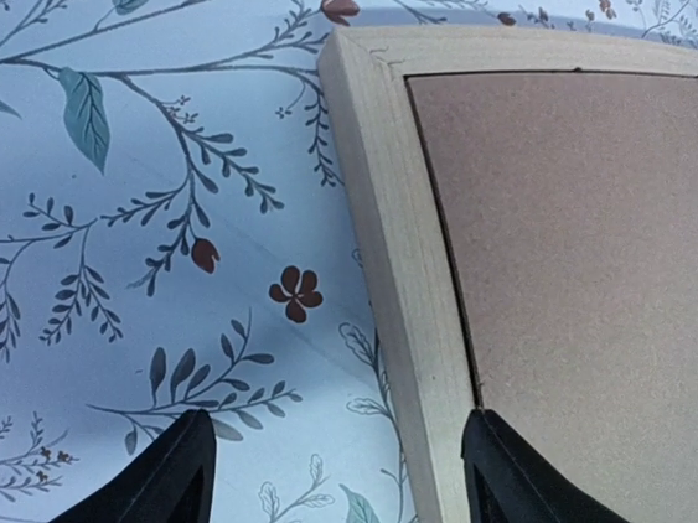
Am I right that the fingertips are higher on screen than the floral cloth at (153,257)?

No.

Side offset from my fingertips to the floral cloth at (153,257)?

Roughly 57 millimetres to the left.

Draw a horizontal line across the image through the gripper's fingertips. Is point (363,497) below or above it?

In the image, point (363,497) is below the gripper's fingertips.

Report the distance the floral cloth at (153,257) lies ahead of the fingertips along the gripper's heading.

It's 42 millimetres.

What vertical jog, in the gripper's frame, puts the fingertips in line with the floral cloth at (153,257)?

Moving 25 millimetres up aligns it.

